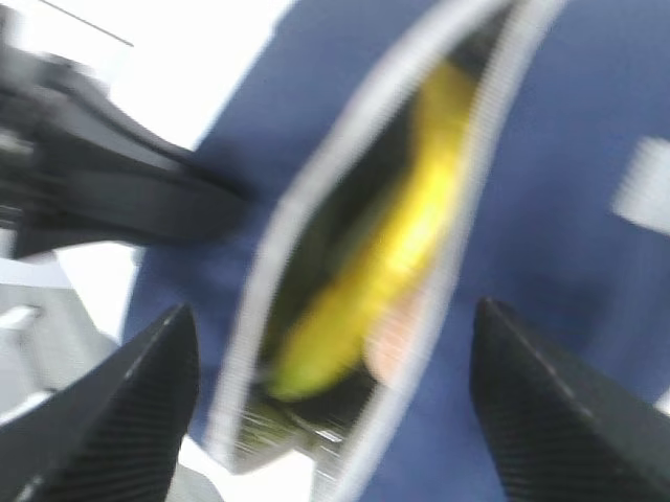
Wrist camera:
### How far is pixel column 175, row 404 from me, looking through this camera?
approximately 10.5 centimetres

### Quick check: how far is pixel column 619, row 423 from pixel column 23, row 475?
approximately 7.7 centimetres

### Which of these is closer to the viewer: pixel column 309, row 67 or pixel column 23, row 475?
pixel column 23, row 475

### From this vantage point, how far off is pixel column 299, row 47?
approximately 15.9 centimetres

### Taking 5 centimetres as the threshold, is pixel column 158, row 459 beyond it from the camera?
yes

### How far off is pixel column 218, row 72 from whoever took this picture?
approximately 53.4 centimetres

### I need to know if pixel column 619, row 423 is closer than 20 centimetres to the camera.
yes

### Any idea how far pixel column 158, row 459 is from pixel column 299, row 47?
approximately 12.0 centimetres

